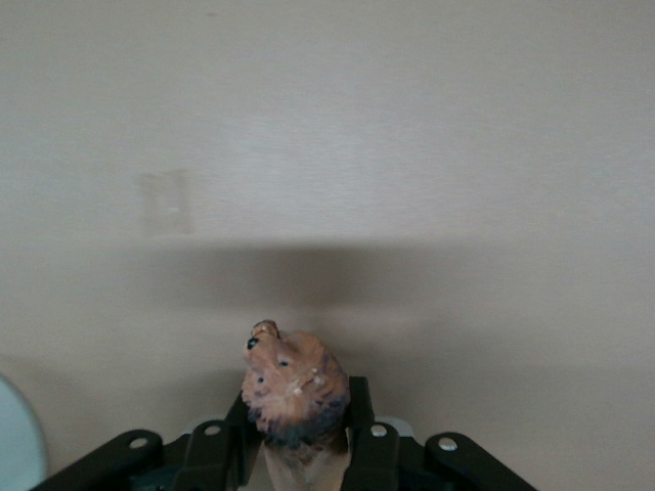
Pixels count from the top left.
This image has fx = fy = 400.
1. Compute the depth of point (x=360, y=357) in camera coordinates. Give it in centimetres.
approx. 18.4 cm
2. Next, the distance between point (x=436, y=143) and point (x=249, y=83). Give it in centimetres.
approx. 8.6 cm
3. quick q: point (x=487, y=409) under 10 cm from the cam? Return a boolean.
false
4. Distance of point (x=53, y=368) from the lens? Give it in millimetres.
approx. 182 mm
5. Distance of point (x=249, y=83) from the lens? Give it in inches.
approx. 6.8 in
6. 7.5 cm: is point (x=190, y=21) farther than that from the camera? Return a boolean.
true
